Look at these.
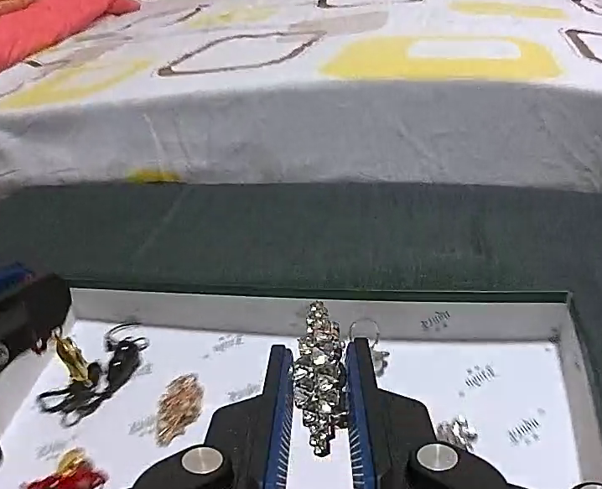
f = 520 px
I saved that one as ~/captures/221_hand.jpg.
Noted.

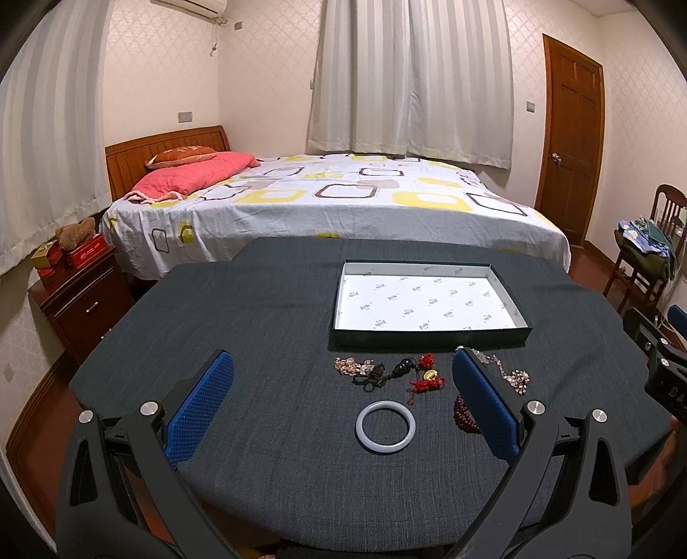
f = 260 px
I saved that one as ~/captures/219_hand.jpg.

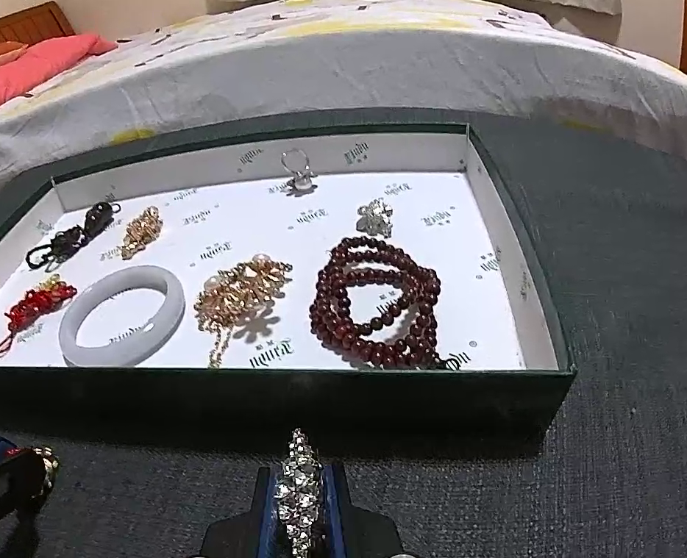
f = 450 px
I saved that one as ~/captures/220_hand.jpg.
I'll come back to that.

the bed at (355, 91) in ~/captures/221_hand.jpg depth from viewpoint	480 mm.
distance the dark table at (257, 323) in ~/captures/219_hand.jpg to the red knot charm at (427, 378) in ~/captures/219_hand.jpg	282 mm.
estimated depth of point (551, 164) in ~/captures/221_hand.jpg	436 mm.
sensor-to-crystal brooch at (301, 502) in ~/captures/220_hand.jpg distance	116 mm.
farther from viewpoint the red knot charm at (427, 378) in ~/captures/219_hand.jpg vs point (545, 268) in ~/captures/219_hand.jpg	Point (545, 268) in ~/captures/219_hand.jpg.
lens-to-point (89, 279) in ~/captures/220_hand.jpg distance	243 mm.
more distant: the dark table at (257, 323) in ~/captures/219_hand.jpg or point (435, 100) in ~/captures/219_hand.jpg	Point (435, 100) in ~/captures/219_hand.jpg.
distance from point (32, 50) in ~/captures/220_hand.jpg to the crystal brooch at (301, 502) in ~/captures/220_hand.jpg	1747 mm.
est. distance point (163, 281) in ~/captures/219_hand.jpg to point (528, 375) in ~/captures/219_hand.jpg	769 mm.
